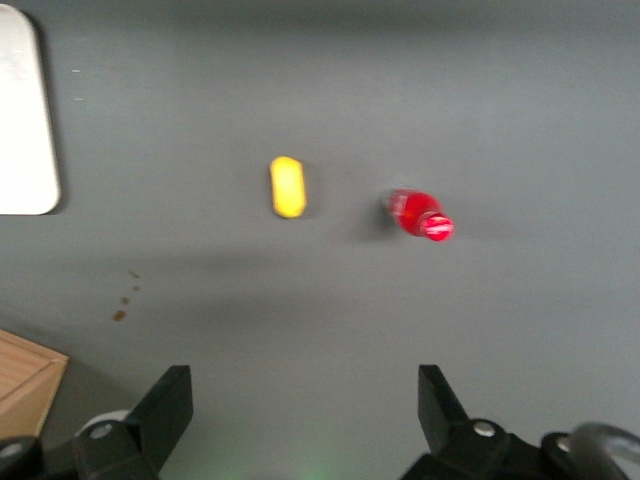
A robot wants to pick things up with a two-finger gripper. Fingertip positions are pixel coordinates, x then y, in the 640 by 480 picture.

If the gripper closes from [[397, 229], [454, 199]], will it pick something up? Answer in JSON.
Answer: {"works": true}

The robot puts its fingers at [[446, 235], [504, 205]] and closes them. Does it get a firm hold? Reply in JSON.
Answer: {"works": false, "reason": "finger_hits_object"}

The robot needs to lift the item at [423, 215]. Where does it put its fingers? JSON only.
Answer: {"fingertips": [[399, 232], [451, 198]]}

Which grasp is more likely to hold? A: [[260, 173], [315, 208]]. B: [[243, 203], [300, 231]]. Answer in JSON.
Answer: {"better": "A", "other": "slips"}

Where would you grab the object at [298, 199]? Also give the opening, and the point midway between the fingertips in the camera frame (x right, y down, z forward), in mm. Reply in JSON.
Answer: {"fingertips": [[267, 187], [309, 185]], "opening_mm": 57, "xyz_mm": [-49, -74, 530]}

